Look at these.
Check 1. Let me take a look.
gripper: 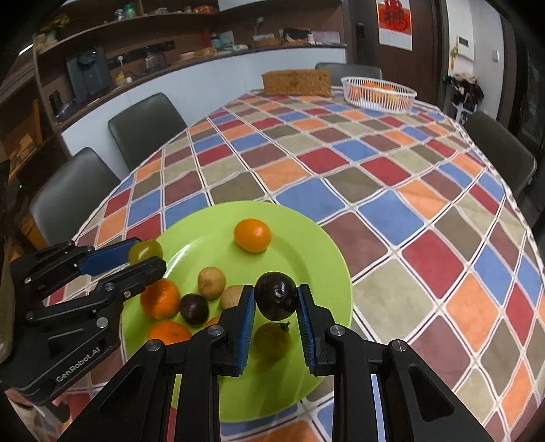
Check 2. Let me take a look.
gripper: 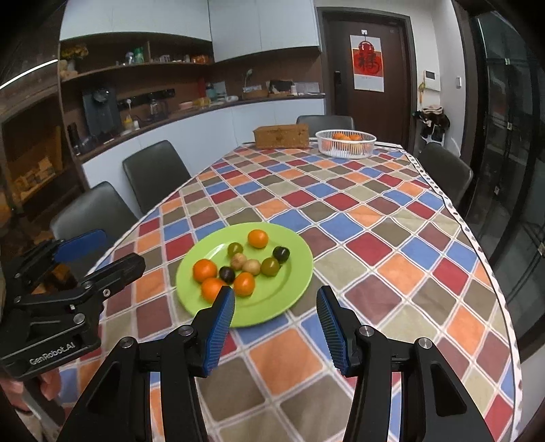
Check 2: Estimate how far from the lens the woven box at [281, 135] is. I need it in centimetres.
88.2 cm
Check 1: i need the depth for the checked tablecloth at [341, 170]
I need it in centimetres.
29.4 cm
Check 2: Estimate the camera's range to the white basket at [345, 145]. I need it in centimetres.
71.5 cm
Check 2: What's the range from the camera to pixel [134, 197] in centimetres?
93.5 cm
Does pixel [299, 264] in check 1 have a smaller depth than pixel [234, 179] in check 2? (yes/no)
yes
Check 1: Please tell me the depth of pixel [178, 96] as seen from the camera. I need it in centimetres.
93.5 cm
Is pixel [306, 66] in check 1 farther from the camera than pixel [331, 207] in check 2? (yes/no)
yes
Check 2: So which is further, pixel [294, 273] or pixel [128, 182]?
pixel [128, 182]
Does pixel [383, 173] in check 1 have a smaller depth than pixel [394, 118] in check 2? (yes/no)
yes
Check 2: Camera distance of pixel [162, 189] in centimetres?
100.6 cm
